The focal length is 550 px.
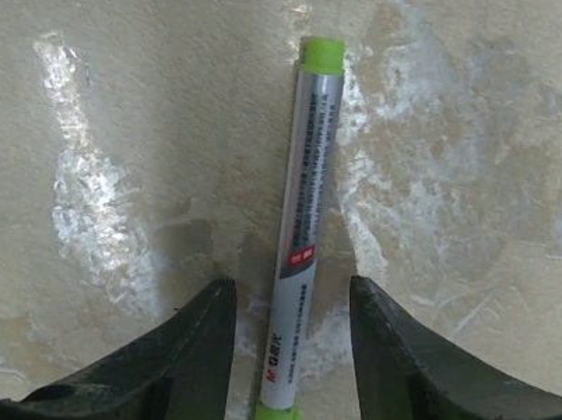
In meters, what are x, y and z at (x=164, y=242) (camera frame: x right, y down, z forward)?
(-0.030, 0.008, 0.145)

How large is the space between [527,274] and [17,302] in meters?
0.143

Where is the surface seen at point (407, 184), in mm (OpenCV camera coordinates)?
(34, -7, 146)

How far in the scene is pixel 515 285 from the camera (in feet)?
0.526

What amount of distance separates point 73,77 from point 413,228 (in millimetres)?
94

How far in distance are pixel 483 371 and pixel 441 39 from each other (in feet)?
0.278

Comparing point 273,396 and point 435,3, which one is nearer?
point 435,3

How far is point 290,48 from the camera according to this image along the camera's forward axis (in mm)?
132

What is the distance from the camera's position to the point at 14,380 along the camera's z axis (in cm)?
15.3

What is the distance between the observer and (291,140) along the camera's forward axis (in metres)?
0.137

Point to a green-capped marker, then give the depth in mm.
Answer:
[308, 186], 136 mm

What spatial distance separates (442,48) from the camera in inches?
5.34

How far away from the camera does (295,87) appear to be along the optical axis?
13.5cm

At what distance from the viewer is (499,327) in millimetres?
165

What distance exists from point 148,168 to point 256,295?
4.5 cm

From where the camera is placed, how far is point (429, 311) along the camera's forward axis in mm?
160

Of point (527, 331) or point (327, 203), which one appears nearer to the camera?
point (327, 203)
